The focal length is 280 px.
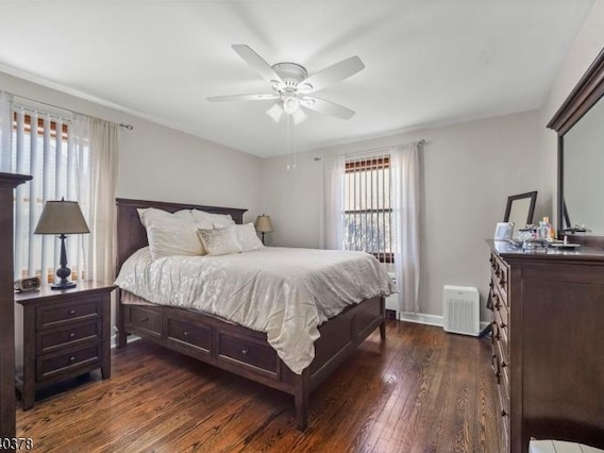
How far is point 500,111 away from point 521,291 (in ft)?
8.76

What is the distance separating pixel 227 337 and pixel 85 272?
5.58 feet

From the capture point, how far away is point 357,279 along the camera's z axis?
253 centimetres

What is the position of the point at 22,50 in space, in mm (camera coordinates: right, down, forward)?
(-1993, -1263, 2105)

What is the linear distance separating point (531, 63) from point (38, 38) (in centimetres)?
355

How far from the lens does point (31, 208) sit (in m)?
2.47

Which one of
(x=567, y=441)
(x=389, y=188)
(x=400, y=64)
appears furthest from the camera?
(x=389, y=188)

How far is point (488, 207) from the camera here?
10.3 feet

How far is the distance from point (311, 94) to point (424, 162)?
1.81m

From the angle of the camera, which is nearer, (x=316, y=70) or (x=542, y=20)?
(x=542, y=20)

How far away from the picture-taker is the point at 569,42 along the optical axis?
1.81m

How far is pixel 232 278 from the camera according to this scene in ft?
6.97

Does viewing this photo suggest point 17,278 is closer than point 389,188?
Yes

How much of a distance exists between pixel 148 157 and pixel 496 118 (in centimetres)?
405

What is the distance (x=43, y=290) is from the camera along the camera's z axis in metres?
2.26

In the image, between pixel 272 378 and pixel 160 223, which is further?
pixel 160 223

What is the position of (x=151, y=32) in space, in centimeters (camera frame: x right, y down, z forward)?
(-97, -126, 186)

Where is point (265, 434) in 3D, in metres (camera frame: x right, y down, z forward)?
(-0.22, 1.25, 1.69)

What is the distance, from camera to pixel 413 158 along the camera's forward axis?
11.4ft

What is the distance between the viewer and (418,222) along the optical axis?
3478 mm

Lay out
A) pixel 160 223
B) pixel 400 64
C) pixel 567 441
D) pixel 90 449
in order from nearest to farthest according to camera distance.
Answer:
pixel 567 441 < pixel 90 449 < pixel 400 64 < pixel 160 223

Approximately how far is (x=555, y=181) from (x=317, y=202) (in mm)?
2877

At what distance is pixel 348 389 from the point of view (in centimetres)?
212
